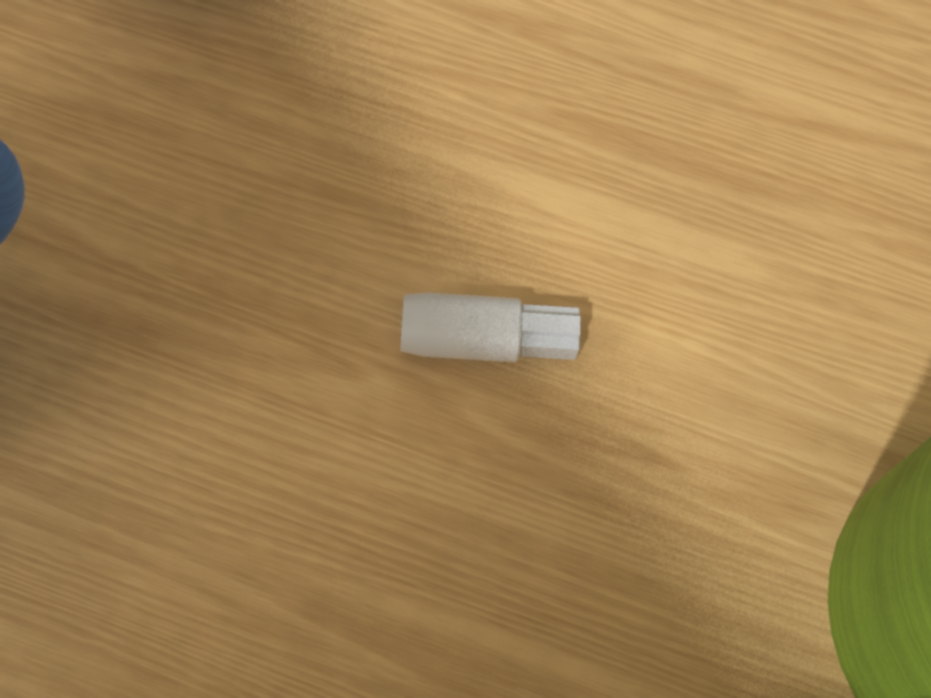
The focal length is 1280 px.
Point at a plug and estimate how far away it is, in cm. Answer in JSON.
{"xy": [487, 328], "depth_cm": 32.1}
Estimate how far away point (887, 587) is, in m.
0.274
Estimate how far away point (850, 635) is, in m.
0.296
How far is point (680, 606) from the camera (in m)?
0.308
